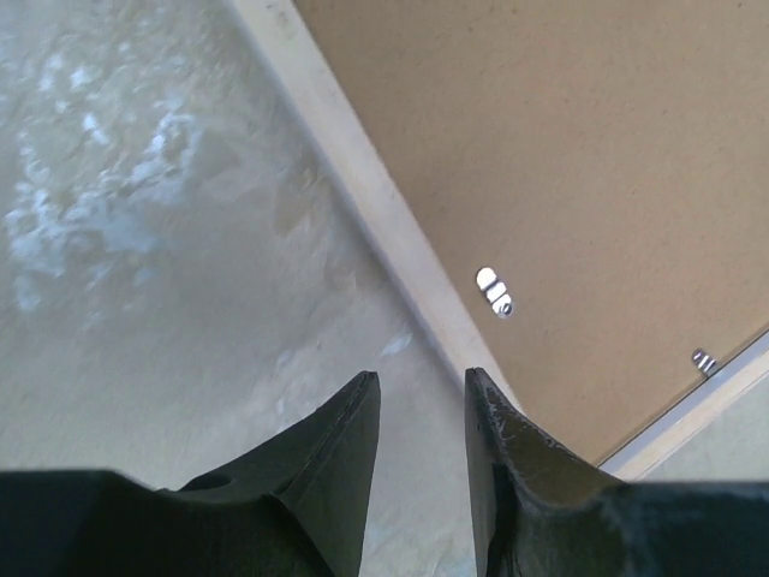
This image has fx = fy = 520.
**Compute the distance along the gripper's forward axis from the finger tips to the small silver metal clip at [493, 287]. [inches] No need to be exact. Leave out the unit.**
2

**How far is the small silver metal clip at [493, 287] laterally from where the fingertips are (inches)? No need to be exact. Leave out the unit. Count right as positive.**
1

